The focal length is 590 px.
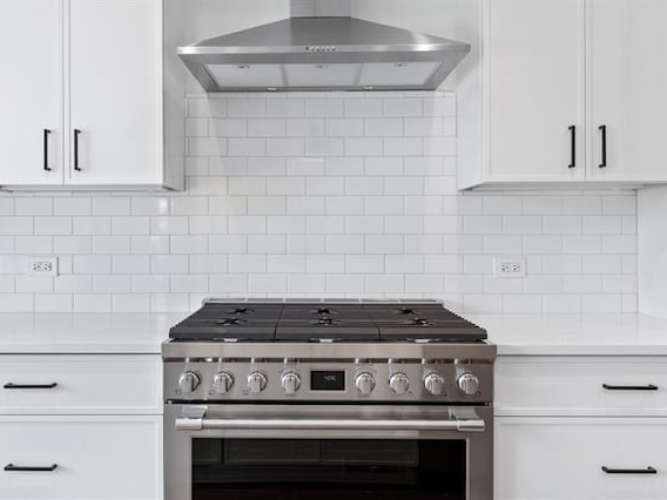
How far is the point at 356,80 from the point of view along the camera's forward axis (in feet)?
7.91

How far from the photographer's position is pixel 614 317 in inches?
97.9

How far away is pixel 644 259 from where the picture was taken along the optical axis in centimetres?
256

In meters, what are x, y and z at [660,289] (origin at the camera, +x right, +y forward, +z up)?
(1.34, 2.45, -0.16)

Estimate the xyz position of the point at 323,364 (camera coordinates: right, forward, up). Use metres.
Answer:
(-0.03, 1.85, -0.36)

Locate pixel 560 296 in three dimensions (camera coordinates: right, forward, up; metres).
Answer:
(1.00, 2.61, -0.20)

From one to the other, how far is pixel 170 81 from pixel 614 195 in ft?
6.37

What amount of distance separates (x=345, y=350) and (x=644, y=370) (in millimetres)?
957

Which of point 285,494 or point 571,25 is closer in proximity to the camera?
point 285,494

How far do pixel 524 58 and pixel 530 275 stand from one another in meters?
0.93

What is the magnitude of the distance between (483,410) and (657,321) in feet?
3.25

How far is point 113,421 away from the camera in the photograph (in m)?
1.89

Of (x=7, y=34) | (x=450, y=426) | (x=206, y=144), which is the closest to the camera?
(x=450, y=426)

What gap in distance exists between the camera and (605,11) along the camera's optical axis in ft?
7.26

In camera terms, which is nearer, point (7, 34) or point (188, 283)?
point (7, 34)

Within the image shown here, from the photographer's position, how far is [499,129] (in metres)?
2.22

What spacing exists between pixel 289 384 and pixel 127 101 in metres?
1.23

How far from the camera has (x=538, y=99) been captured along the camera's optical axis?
2221 millimetres

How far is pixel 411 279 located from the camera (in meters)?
2.62

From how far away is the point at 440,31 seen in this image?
2.57 m

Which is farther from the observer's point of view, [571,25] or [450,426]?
[571,25]

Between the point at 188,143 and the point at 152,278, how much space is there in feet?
2.02

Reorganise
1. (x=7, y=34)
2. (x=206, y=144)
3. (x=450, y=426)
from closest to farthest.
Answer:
(x=450, y=426), (x=7, y=34), (x=206, y=144)
